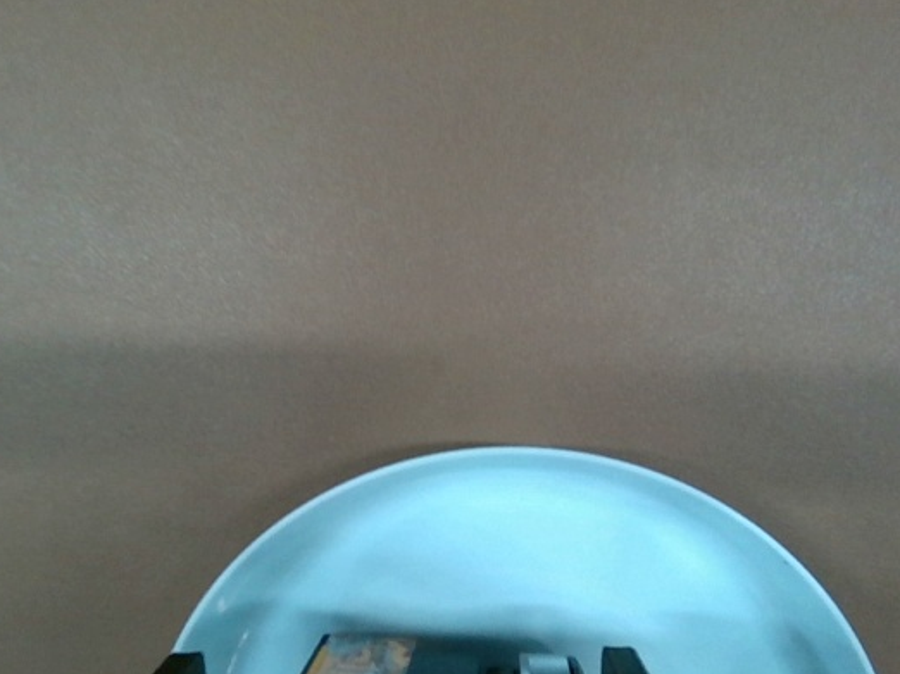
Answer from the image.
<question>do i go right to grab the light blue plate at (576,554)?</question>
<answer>yes</answer>
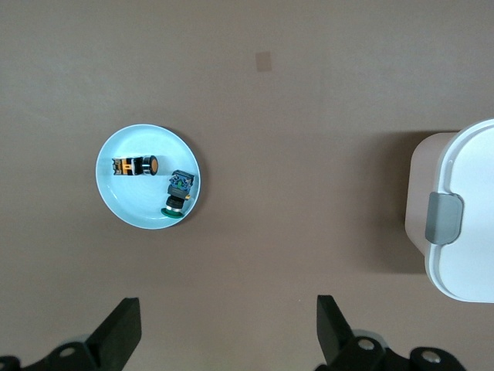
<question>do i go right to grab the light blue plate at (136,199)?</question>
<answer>no</answer>
